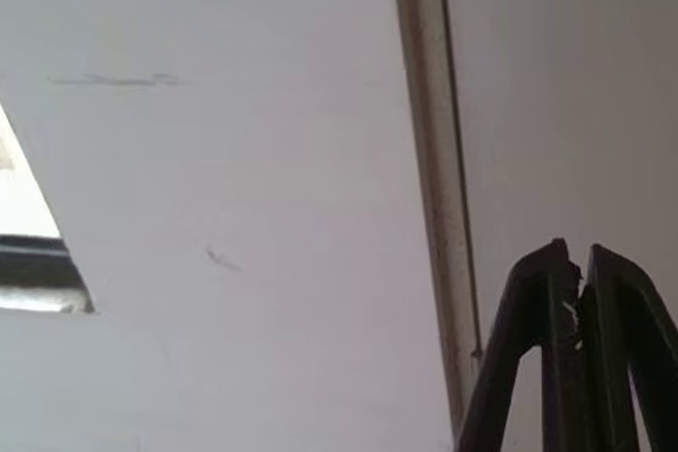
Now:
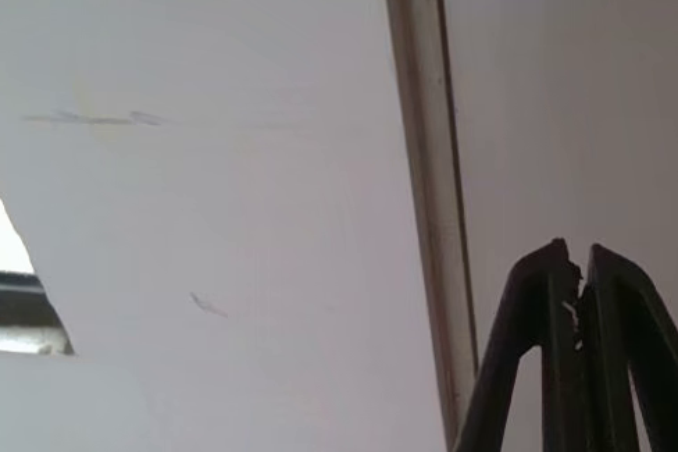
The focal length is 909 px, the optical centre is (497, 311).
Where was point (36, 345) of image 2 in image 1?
[58, 304]
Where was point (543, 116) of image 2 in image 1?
[538, 74]
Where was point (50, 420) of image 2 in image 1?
[71, 378]
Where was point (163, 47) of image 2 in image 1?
[184, 11]
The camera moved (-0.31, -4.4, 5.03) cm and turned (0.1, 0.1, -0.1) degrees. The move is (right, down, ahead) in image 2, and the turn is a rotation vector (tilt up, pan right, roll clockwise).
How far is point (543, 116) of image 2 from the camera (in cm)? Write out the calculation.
Same point in image 1: (538, 74)
Lens distortion: small
Without the rotation = (538, 74) rotated by (-0.1, -0.1, 0.1) degrees = (537, 76)
Parallax in y = 76 − 116 = -40 px
Pixels from centre = 76 − 311 = -235 px
Depth = (focal length × move down − pixels from centre × move ahead) / parallax = (909 × (-4.4) − (-235) × 5.03) / (-40) = (-3999.6 − (-1182.05)) / (-40) = -2817.55 / (-40) = 70.4 cm
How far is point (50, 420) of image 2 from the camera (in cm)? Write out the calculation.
Same point in image 1: (71, 378)
Lens distortion: small
Without the rotation = (71, 378) rotated by (-0.1, -0.1, 0.1) degrees = (69, 379)
Parallax in y = 379 − 420 = -41 px
Pixels from centre = 379 − 311 = 68 px
Depth = (focal length × move down − pixels from centre × move ahead) / parallax = (909 × (-4.4) − 68 × 5.03) / (-41) = (-3999.6 − 342.04) / (-41) = -4341.64 / (-41) = 105.9 cm
